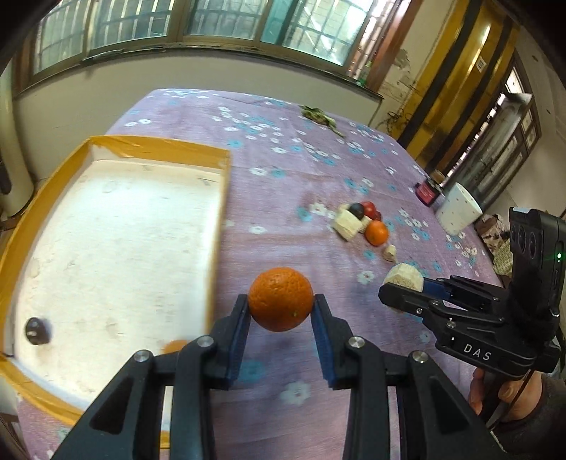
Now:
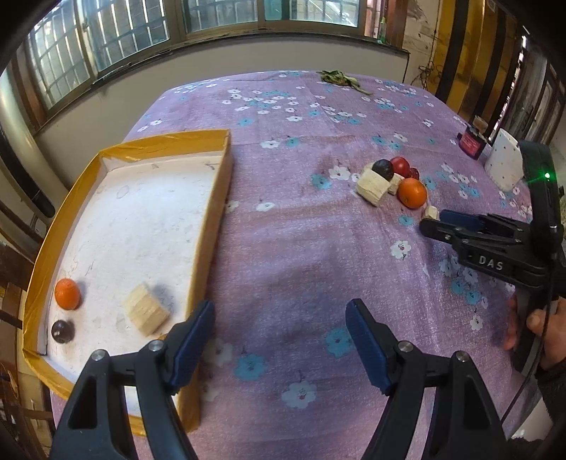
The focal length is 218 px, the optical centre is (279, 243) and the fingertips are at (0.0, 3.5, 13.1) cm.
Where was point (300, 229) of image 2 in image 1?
[287, 254]
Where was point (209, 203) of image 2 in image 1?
[218, 220]
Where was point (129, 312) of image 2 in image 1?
[122, 317]
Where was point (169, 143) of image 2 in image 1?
[165, 148]
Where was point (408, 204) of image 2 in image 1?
[372, 242]
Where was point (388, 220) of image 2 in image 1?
[356, 253]
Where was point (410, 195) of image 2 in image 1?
[375, 235]
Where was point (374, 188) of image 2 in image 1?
[350, 226]
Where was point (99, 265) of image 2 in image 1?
[82, 262]
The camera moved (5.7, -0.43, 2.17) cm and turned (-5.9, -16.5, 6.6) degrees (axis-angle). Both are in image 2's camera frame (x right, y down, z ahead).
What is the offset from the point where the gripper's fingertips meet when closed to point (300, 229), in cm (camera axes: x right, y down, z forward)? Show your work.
Match in image 1: (287, 254)
Lens distortion: small
With the camera's turn undone = (287, 254) rotated by (5.9, 16.5, -6.6) degrees = (352, 227)
Shift in x = 352 - 300 = 52 px
Pixels from centre = 352 - 279 = 73 px
Depth = (focal length * move right - pixels from centre * move ahead) / shift = (218 * 5.7 - 73 * 2.17) / 52 = (1242.6 - 158.41) / 52 = 1084.19 / 52 = 20.8 cm
Right of the camera = (x - centre x) * depth / focal length = (300 - 279) * 20.8 / 218 = 2.0 cm
Down from the camera = (y - centre y) * depth / focal length = (229 - 243) * 20.8 / 218 = -1.3 cm
From the fingertips = (right, down, depth) - fingertips = (2.0, -1.3, 20.8) - (0.0, 3.5, 13.1) = (2.0, -4.8, 7.7) cm
Between the fingers? no
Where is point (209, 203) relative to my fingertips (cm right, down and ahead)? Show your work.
Match in image 1: (218, 220)
Lens distortion: small
With the camera's turn undone = (218, 220) rotated by (5.9, 16.5, -6.6) degrees = (278, 202)
Shift in x = 278 - 209 = 69 px
Pixels from centre = 278 - 279 = -1 px
Depth = (focal length * move right - pixels from centre * move ahead) / shift = (218 * 5.7 - (-1) * 2.17) / 69 = (1242.6 - (-2.17)) / 69 = 1244.77 / 69 = 18.0 cm
Right of the camera ≈ -6.0 cm
Down from the camera ≈ -3.5 cm
From the fingertips = (right, down, depth) - fingertips = (-6.0, -3.5, 18.0) - (0.0, 3.5, 13.1) = (-6.0, -7.0, 4.9) cm
Between the fingers? no
